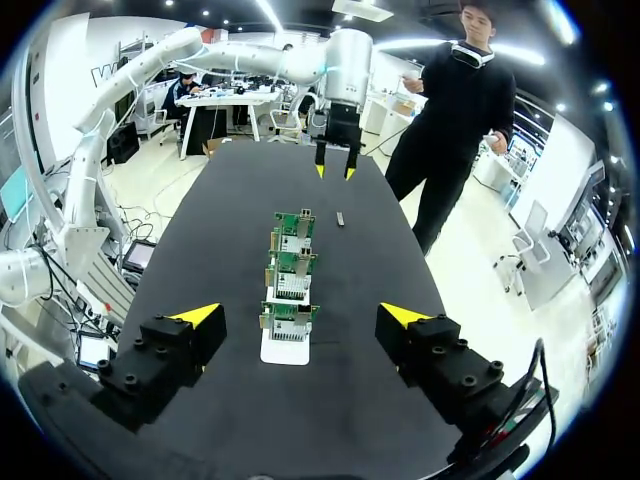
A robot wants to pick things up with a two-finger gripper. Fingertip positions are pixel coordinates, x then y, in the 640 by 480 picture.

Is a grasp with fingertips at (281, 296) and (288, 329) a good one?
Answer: Yes

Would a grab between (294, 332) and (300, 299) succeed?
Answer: Yes

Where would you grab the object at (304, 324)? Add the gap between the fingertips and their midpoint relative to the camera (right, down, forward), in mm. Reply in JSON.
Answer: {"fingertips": [[252, 307], [325, 319]], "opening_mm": 88, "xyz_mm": [-23, 96, 238]}

